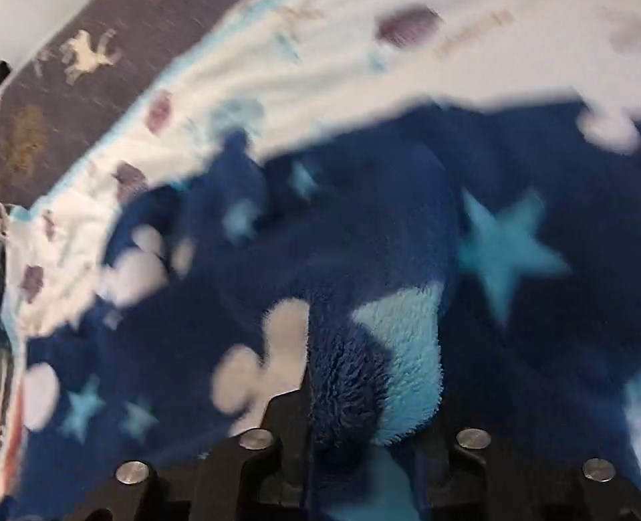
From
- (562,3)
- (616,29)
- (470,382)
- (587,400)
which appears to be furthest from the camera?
(562,3)

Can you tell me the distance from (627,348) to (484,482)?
67mm

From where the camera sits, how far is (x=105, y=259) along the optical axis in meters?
0.320

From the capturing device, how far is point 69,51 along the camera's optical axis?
0.901 metres

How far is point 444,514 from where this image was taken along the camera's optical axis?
0.216 feet

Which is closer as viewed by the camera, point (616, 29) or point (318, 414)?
point (318, 414)

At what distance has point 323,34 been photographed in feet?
1.759

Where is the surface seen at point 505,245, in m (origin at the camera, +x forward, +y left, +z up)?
(0.145, -0.069, 0.006)

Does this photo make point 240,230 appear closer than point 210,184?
Yes

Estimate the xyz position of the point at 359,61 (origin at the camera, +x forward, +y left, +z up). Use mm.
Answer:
(501, -47, 263)

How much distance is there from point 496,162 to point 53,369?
382 mm

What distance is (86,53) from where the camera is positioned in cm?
88.0

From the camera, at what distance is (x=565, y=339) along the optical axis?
109 millimetres

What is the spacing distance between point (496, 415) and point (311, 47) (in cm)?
56.3

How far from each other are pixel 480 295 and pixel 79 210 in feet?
3.023

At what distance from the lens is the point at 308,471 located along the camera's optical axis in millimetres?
77

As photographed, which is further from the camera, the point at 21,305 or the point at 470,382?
the point at 21,305

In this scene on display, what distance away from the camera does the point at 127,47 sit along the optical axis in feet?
2.677

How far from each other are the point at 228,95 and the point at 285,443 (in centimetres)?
60.6

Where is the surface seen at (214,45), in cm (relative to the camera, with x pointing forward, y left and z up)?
(63.5, 19.3, 36.9)

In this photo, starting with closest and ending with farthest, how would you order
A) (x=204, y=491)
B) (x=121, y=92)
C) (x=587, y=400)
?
(x=204, y=491) < (x=587, y=400) < (x=121, y=92)

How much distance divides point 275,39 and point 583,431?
634 millimetres

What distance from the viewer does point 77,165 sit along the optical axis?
85.8 centimetres
